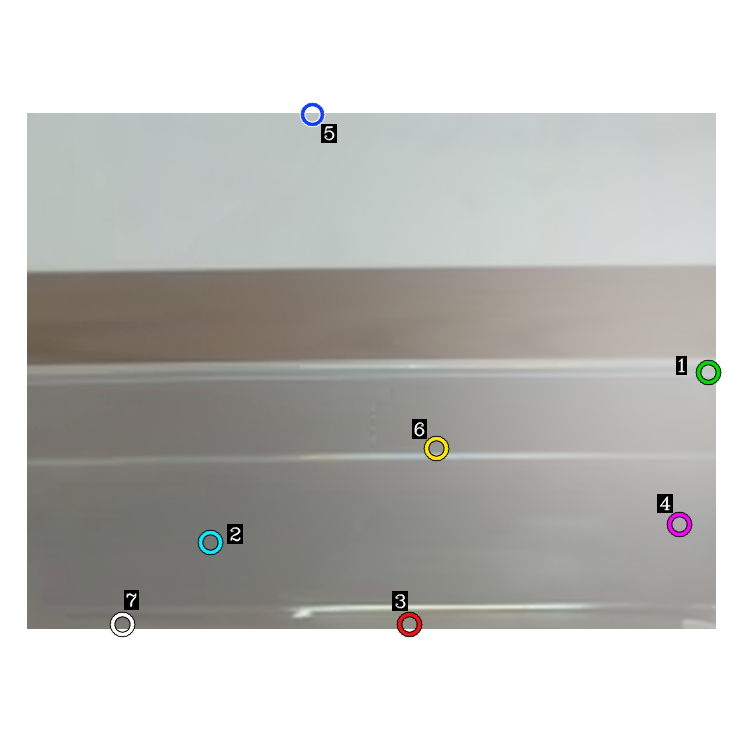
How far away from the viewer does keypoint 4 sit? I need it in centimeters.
32.1
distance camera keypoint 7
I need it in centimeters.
34.0
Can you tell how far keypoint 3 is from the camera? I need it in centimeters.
33.5
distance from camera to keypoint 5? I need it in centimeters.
57.9
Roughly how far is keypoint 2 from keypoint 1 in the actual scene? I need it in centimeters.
17.6
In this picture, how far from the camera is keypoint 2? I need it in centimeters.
33.1
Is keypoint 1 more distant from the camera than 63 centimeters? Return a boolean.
false
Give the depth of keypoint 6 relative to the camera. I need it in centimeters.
31.1
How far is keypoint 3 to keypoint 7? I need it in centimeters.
10.3
